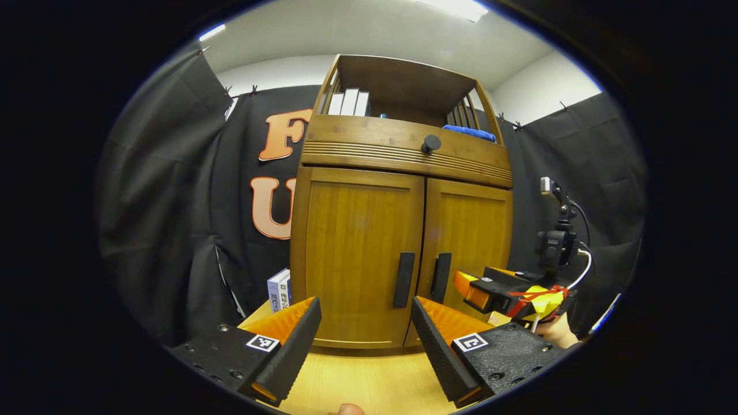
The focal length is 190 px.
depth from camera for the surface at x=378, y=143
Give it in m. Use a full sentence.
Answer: The depth of the surface at x=378, y=143 is 0.39m.
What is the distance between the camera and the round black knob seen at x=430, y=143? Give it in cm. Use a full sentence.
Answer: The estimated depth of the round black knob seen at x=430, y=143 from the camera is 36cm.
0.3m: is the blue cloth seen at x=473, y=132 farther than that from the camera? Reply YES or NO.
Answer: YES
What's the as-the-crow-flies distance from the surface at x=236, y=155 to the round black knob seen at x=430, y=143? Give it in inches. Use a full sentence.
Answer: The straight-line distance between the surface at x=236, y=155 and the round black knob seen at x=430, y=143 is 36in.
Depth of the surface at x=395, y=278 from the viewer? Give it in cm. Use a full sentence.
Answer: From the viewpoint of this photo, the surface at x=395, y=278 is 37cm away.
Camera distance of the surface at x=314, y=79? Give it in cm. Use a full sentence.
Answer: In this image, the depth of the surface at x=314, y=79 is roughly 91cm.
